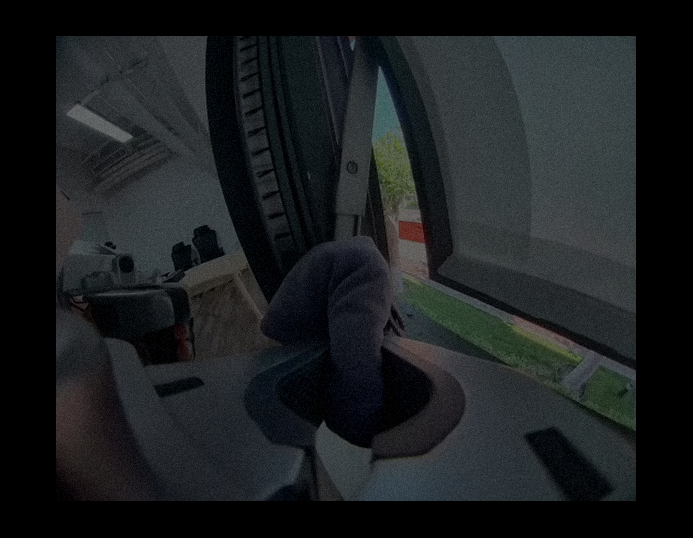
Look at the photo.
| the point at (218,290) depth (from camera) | 2711 millimeters |
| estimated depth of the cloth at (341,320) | 88 millimeters |
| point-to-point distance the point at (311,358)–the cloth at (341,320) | 25 millimeters |
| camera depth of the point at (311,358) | 76 millimeters |
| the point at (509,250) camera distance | 128 millimeters |
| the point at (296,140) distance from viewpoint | 91 millimeters |
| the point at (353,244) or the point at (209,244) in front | the point at (353,244) |
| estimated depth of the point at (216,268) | 1253 millimeters |
